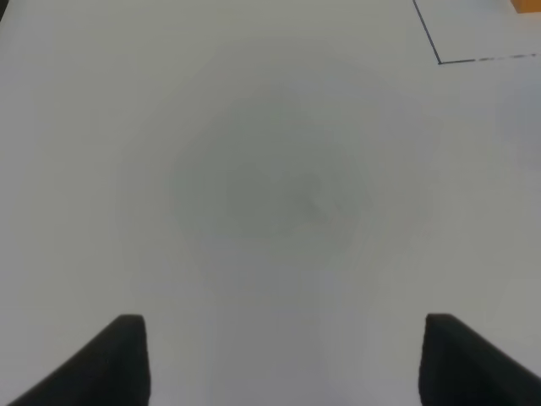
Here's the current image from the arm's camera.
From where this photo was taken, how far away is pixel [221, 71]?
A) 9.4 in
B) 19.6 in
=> B)
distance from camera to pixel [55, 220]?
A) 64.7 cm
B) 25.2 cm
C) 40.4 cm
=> C)
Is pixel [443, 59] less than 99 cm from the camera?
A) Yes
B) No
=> A)
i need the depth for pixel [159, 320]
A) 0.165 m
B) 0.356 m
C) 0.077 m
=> B)
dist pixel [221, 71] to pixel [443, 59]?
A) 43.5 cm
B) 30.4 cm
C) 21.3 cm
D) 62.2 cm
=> C)
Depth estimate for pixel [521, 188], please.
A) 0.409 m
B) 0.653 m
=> A)
